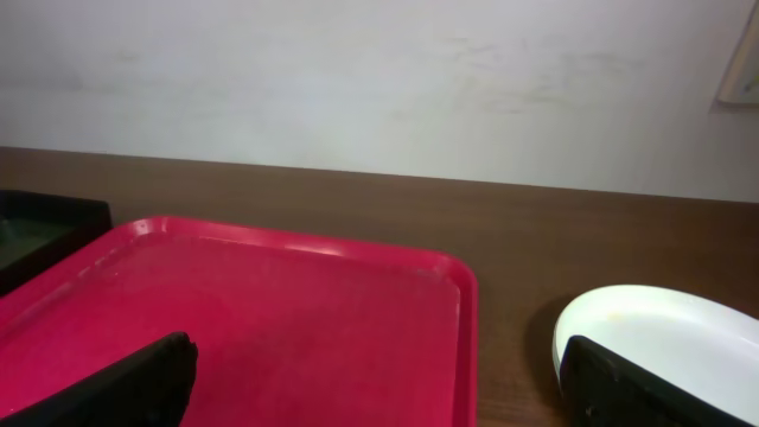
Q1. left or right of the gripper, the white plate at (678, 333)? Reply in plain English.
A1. Pretty sure it's right.

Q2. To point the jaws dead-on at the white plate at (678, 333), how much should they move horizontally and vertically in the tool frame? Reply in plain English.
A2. Shift 25.3 cm right and 15.5 cm down.

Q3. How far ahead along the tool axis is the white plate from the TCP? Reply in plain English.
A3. Around 17.9 cm forward.

